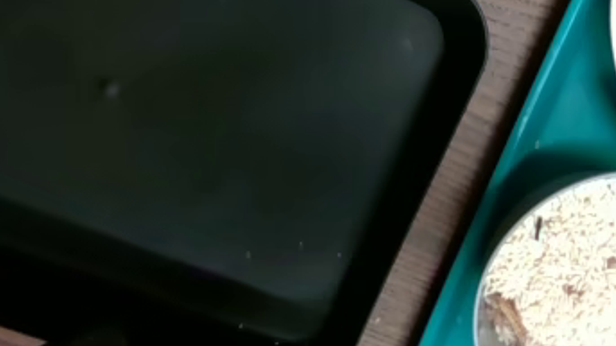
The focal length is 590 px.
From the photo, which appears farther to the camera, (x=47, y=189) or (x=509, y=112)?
(x=47, y=189)

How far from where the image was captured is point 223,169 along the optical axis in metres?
0.264

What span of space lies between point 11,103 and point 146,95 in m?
0.055

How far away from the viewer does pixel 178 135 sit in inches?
10.31

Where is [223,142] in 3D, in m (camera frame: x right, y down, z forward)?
(-0.035, -0.013, 0.261)

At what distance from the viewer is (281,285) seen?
0.906 feet

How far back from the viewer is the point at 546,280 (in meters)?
0.246

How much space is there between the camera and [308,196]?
0.866 feet

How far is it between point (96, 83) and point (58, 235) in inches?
2.78

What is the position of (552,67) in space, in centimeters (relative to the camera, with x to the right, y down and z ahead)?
(10.2, -4.4, 22.9)

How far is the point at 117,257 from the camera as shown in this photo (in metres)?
0.279

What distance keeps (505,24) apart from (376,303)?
0.438ft

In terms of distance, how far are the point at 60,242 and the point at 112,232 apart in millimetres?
23

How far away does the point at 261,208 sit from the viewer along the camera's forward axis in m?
0.267

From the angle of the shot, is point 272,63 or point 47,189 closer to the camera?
point 272,63

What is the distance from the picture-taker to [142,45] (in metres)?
0.253

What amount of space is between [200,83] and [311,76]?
47 mm

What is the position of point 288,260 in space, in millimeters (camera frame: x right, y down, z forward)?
(-8, 40, 273)

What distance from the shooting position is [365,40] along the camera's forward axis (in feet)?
0.801

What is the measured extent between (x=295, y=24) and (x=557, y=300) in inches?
6.54
